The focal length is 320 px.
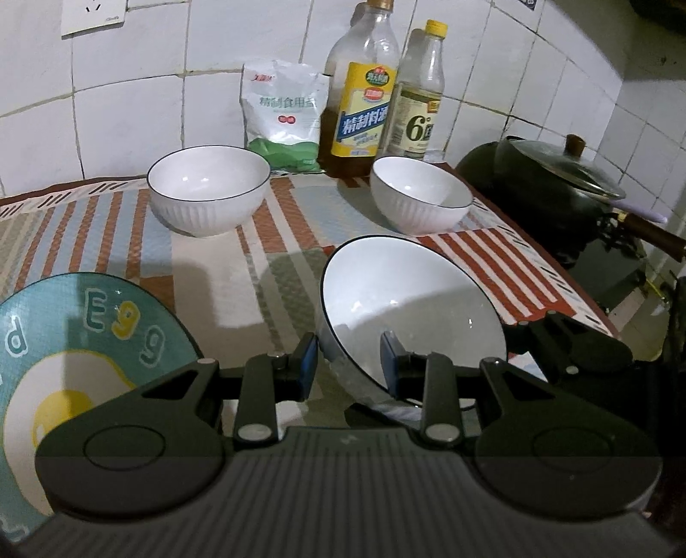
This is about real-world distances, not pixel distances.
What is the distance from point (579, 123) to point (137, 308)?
1042 mm

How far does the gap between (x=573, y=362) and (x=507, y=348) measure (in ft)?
0.154

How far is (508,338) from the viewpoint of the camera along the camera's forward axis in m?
0.181

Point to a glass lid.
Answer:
(557, 159)

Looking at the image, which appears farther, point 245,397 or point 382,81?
point 382,81

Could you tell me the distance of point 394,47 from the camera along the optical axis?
0.339 m

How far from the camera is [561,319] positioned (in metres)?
0.176

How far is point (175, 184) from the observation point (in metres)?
0.281

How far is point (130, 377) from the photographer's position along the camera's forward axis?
0.147 meters

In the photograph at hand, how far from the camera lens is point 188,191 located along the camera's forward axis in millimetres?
295

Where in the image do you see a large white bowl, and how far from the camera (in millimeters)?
(412, 301), 217 millimeters

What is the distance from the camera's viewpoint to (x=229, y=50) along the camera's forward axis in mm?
304

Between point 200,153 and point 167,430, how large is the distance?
308 millimetres

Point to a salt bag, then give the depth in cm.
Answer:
[283, 116], 36.5 cm

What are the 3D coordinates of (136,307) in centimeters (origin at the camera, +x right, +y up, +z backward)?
(-12.6, -2.6, -16.0)

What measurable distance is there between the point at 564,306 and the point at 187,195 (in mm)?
440

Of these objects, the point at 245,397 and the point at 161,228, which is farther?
the point at 161,228

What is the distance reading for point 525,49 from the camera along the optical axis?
0.452m

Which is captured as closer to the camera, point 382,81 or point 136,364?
point 136,364

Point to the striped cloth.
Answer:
(215, 275)

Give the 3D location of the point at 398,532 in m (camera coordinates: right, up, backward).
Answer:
(0.008, -0.040, -0.035)
